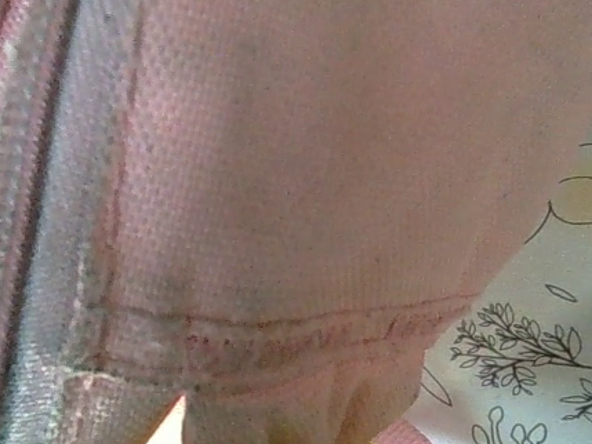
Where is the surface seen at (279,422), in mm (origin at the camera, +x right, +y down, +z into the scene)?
(-2, 25, 65)

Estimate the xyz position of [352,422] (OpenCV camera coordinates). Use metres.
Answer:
(0.008, 0.029, 0.077)

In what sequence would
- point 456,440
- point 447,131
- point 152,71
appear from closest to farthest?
point 152,71, point 447,131, point 456,440

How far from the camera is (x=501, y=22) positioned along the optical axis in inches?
3.18

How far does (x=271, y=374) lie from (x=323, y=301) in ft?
0.037

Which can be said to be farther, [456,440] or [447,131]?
[456,440]

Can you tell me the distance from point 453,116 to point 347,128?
21 mm

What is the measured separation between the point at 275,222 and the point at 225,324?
13 millimetres

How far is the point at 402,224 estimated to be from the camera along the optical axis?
76 millimetres

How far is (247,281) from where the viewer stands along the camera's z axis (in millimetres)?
62

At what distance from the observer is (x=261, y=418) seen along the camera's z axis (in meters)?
0.064

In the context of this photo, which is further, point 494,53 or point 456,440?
point 456,440

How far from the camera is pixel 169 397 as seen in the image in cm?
6.1

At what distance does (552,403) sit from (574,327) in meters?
0.016

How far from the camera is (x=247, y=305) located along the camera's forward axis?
2.44 inches

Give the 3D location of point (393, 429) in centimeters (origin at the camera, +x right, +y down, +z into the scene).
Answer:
(2.2, 4.6, 11.7)

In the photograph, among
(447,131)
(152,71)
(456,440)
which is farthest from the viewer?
(456,440)

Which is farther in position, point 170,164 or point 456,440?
point 456,440

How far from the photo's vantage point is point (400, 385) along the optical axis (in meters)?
0.083

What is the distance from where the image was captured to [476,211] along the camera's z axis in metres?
0.086

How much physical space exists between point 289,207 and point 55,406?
0.036m

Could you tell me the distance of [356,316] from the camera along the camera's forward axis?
0.238 feet

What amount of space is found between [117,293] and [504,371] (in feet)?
0.276
